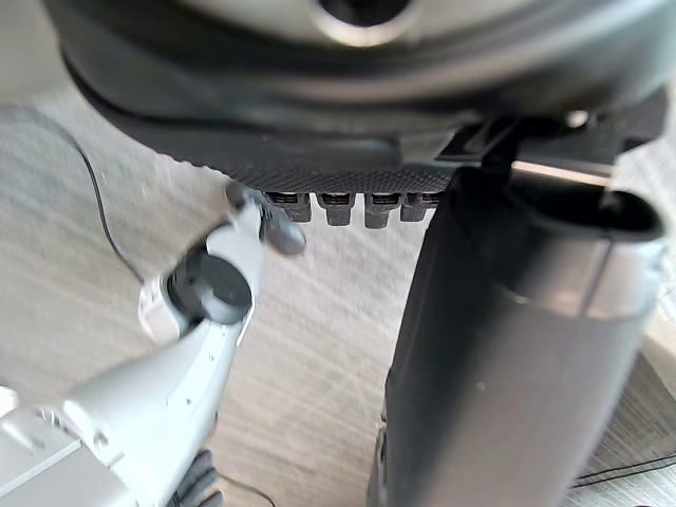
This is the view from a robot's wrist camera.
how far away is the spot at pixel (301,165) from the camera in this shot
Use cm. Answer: 6.4 centimeters.
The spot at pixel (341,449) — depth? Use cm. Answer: 105.5 centimeters.
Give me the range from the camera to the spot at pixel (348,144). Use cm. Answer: 5.3 centimeters.
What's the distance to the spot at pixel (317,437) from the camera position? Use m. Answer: 1.012 meters.
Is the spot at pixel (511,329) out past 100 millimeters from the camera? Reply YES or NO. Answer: NO.
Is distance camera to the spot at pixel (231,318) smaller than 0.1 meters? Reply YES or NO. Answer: NO.
